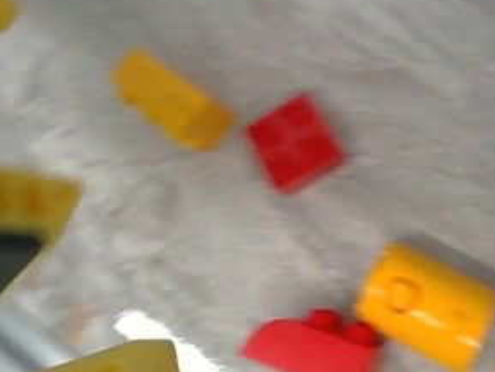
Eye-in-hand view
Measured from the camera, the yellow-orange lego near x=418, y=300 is 23.8 cm away.
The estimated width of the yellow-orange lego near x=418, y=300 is 3.1 cm.
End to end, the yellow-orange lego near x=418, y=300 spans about 4.5 cm.
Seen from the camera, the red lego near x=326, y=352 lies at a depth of 24.0 cm.
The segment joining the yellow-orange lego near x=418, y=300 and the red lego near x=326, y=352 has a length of 3.8 cm.
